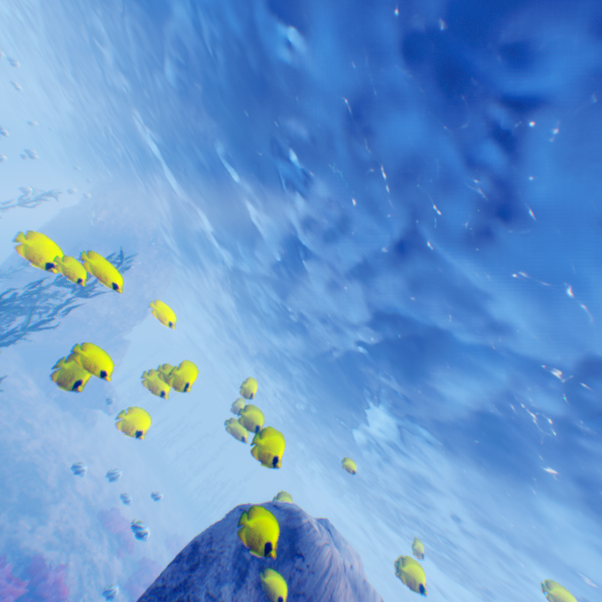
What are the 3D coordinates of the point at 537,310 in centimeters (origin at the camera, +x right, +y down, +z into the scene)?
(537, 22, 717)

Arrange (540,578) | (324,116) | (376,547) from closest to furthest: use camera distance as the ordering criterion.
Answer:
(324,116) < (540,578) < (376,547)

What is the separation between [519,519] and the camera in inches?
482

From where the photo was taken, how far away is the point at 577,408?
7799 millimetres

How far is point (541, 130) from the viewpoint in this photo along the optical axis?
17.6ft

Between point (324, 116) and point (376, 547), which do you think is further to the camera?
point (376, 547)

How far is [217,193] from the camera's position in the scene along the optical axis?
15.5 meters

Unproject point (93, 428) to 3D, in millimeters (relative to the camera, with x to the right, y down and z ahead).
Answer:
(-16719, 10272, 26058)

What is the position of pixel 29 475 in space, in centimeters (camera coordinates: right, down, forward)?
(-1139, 732, 1362)

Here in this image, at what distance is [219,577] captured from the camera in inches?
184

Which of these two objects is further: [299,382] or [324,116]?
[299,382]

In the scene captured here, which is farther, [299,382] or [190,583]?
[299,382]

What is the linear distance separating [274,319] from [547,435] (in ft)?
45.2

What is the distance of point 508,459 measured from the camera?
35.3 feet

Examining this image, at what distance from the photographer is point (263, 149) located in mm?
11084

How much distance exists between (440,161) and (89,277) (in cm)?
1153

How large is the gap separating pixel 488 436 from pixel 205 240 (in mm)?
17855

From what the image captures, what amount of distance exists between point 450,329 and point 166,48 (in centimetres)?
1420

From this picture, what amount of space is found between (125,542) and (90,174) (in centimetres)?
3487

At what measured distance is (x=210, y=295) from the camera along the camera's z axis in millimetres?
26831

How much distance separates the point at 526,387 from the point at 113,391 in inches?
1034

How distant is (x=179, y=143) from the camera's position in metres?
15.5

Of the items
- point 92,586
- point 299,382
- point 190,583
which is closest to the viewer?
point 190,583
